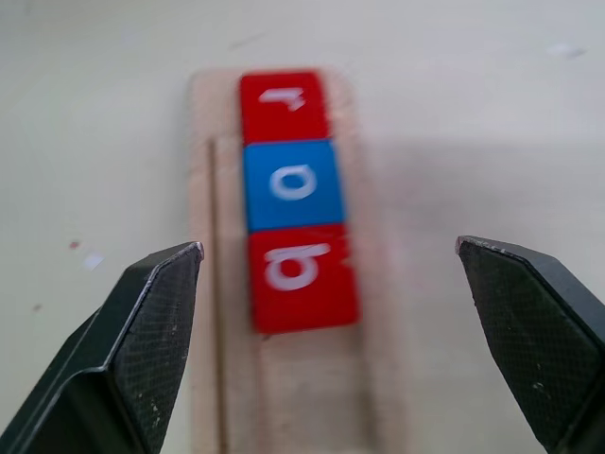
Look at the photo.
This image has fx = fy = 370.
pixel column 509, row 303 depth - 7.7 cm
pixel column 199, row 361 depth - 10.7 cm
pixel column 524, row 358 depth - 7.3 cm
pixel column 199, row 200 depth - 12.5 cm
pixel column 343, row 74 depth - 14.7 cm
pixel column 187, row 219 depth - 12.4 cm
